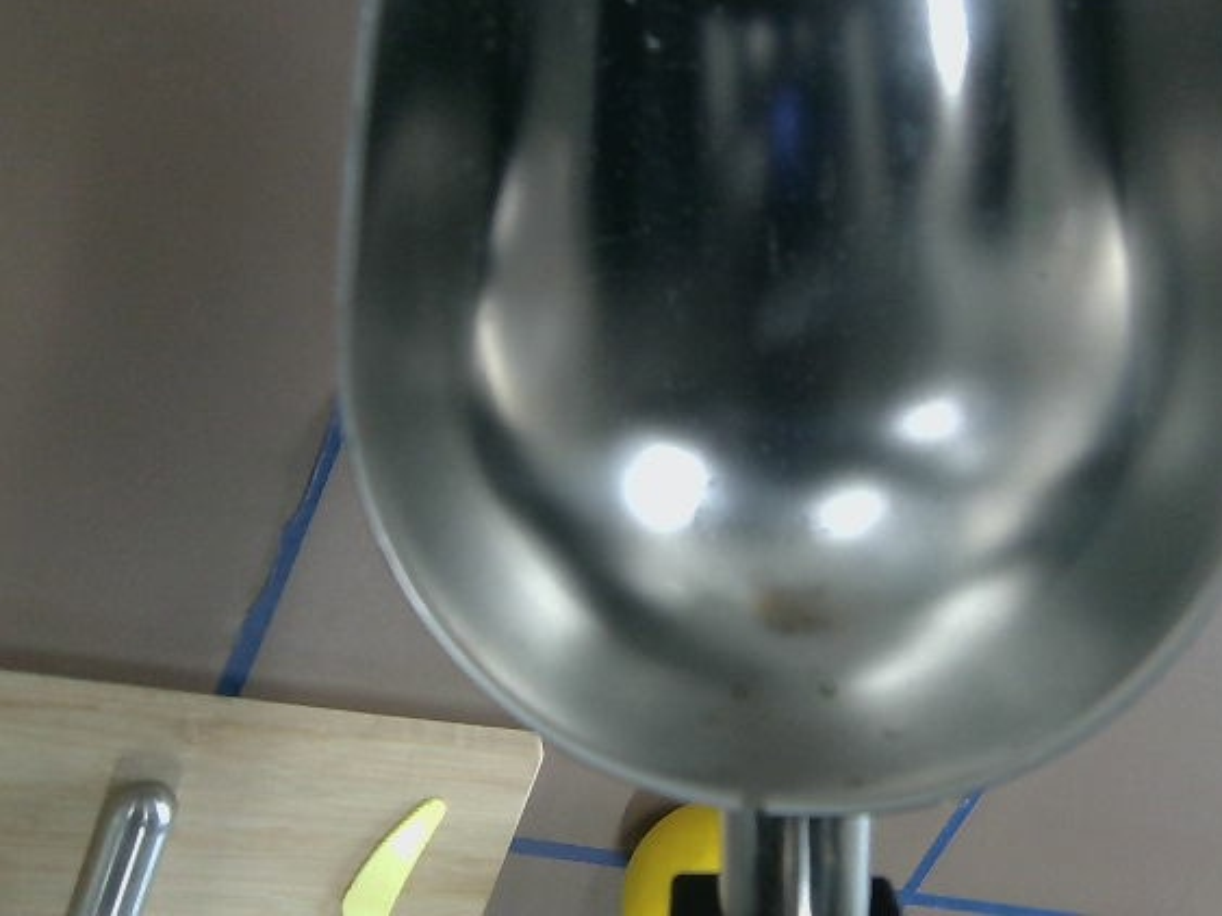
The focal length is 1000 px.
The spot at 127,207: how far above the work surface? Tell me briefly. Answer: It's 0.0 cm up.
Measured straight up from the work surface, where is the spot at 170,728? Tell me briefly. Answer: It's 1.6 cm up.
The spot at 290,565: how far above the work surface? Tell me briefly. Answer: It's 0.0 cm up.
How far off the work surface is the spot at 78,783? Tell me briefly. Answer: Its height is 1.7 cm.
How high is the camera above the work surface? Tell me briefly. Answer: The camera is at 37.0 cm.
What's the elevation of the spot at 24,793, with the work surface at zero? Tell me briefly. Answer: Its height is 1.7 cm.
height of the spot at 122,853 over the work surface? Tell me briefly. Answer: It's 3.6 cm up.
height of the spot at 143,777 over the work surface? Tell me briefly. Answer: It's 1.7 cm up.
